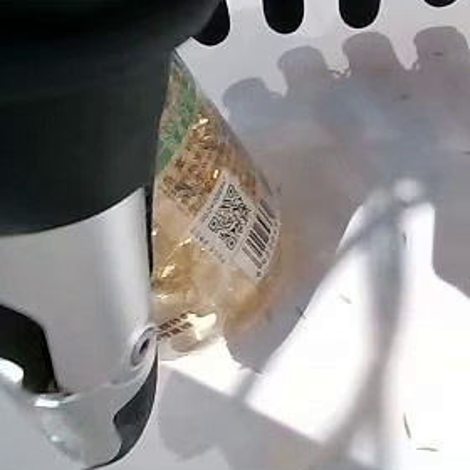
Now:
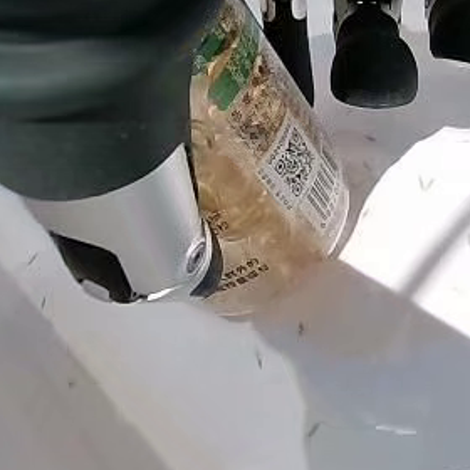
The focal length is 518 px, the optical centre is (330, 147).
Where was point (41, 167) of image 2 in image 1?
on the gripper
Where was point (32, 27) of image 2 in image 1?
on the gripper
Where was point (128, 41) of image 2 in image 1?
on the gripper
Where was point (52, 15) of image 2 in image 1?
on the gripper
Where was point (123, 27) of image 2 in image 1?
on the gripper
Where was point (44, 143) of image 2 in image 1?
on the gripper
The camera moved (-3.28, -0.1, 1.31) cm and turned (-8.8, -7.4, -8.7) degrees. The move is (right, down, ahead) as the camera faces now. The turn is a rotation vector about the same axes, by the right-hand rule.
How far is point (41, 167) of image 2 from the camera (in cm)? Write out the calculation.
Match in image 1: it moves with the camera, so can't triangulate
Depth by eye ≈ 5.5 cm
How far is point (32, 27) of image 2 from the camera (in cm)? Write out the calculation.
Match in image 1: it moves with the camera, so can't triangulate
Depth by eye ≈ 4.5 cm
